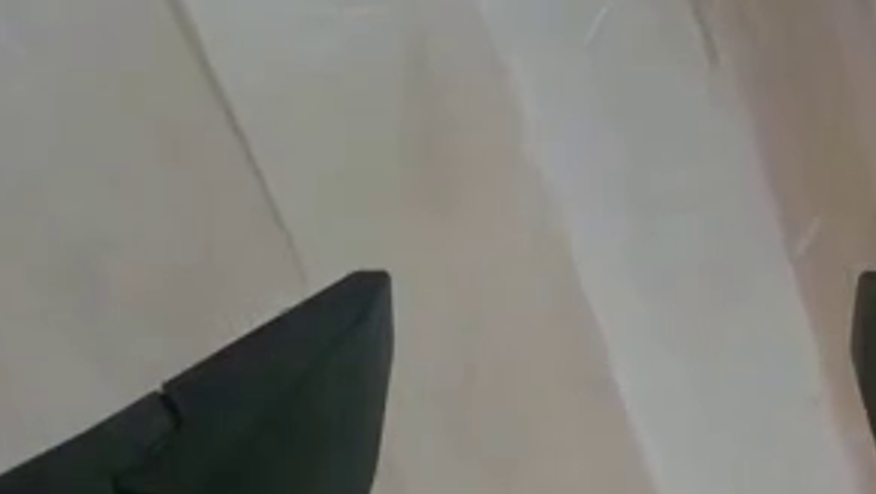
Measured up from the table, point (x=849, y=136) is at 0.0 centimetres.
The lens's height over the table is 15.7 centimetres.
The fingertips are 6.3 centimetres off the table.
